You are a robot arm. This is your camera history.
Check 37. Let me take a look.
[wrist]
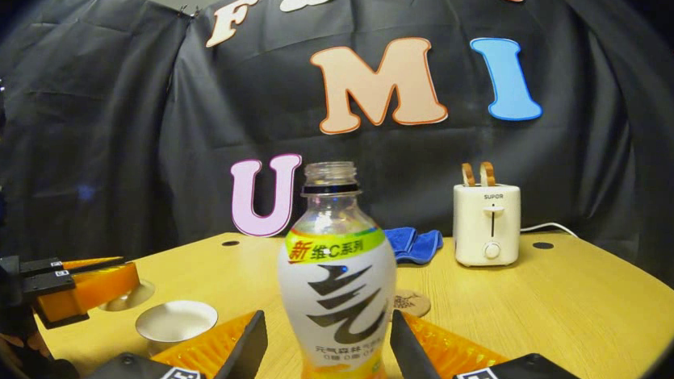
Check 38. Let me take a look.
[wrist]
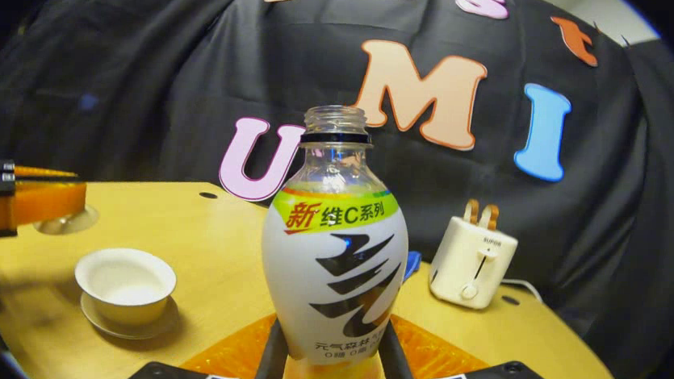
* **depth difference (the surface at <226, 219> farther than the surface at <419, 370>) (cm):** 55.8
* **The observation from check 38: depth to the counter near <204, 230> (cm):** 53.3
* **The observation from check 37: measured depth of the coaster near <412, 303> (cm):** 33.2
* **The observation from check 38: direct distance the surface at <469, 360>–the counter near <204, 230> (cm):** 58.3
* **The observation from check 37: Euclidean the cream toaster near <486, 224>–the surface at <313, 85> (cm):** 68.9
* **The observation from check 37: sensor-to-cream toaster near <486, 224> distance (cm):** 42.1
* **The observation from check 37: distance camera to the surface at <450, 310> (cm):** 29.8
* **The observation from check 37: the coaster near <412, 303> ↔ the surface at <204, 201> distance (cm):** 80.9
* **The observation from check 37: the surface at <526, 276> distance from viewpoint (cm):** 35.0
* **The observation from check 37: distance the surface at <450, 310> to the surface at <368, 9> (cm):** 102.5
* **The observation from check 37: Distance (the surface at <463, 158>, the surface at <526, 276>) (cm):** 42.3
